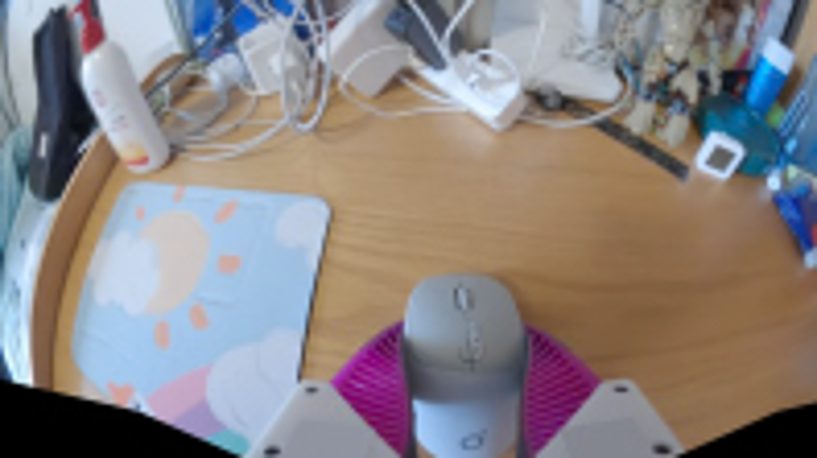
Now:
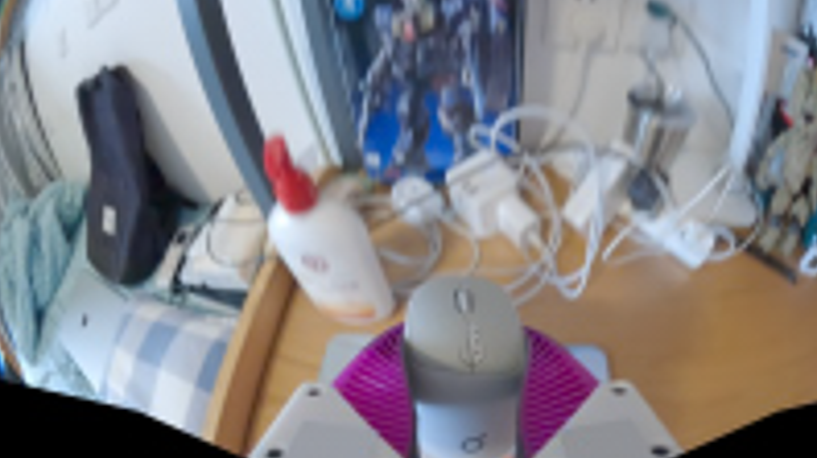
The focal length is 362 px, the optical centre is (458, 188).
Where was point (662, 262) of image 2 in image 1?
[457, 119]
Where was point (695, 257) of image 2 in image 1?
[493, 110]
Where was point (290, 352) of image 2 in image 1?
[101, 204]
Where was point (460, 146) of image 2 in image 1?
[260, 14]
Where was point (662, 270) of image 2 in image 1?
[452, 128]
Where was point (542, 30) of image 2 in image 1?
out of view
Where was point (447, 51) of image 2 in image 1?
out of view
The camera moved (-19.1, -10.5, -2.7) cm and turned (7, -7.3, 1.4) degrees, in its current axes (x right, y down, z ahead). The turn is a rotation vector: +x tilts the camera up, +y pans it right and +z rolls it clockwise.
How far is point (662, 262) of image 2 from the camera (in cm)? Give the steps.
Same point in image 1: (457, 119)
Lens distortion: too large to triangulate
Estimated depth ≈ 35.5 cm
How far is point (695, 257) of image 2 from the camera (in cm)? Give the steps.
Same point in image 1: (493, 110)
Lens distortion: too large to triangulate
Estimated depth ≈ 32.0 cm
